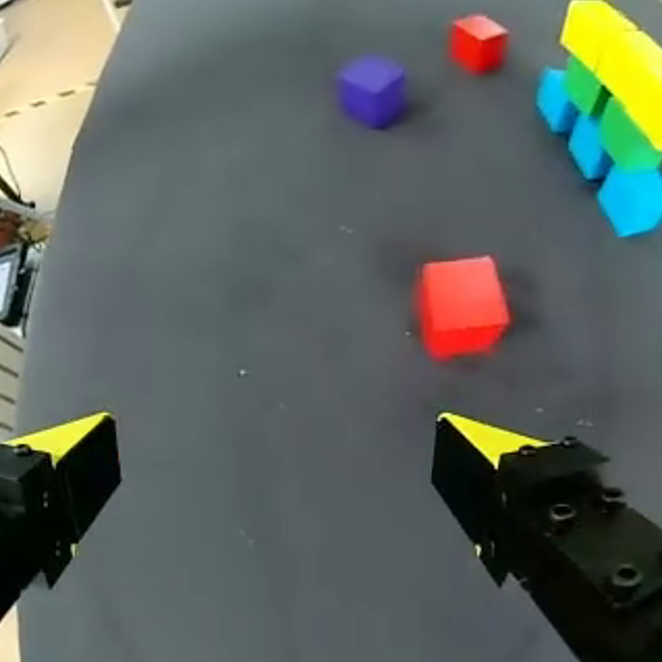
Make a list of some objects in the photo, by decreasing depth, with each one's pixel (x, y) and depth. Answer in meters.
red cube: [478, 44]; 0.254 m
purple cube: [372, 88]; 0.231 m
blue cube: [555, 104]; 0.226 m
blue cube: [586, 148]; 0.208 m
green cube: [582, 86]; 0.192 m
yellow block: [588, 30]; 0.166 m
red cube: [461, 306]; 0.156 m
yellow block: [59, 440]; 0.084 m
yellow block: [492, 443]; 0.079 m

